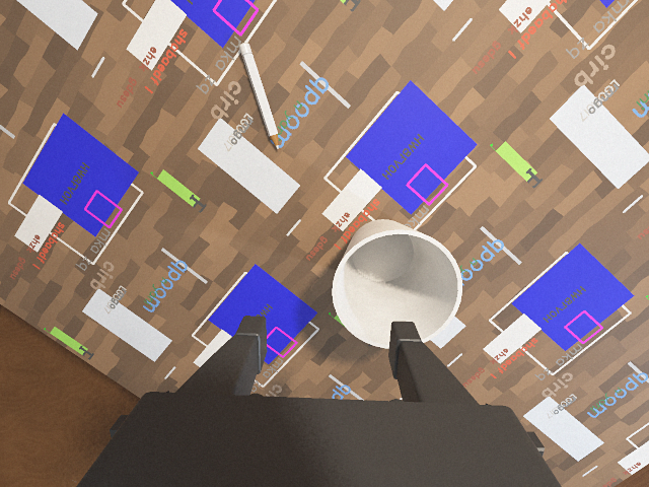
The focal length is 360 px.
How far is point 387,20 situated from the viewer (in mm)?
288

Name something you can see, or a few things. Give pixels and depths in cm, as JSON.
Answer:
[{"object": "pencil", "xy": [259, 92], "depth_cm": 30.0}, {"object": "cup", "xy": [395, 283], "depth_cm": 33.9}]

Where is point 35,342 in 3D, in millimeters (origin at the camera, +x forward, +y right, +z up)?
(587, -471, -161)

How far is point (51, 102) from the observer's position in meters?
0.32

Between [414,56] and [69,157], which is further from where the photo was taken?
[69,157]

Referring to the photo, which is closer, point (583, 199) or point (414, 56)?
point (414, 56)

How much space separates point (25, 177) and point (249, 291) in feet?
0.77

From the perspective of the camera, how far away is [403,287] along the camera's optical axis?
328mm

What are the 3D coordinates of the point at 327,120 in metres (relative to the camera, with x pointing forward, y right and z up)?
(0.312, 0.002, 0.107)

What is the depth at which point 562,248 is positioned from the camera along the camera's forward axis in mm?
334

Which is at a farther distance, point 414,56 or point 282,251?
point 282,251

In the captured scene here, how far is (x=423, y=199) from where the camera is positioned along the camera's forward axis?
327 mm

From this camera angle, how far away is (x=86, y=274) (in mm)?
363

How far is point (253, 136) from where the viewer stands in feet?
1.04

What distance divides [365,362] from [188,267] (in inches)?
8.14

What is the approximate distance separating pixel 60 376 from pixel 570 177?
2.418 feet

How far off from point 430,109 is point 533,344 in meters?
0.26

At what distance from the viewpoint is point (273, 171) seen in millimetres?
326
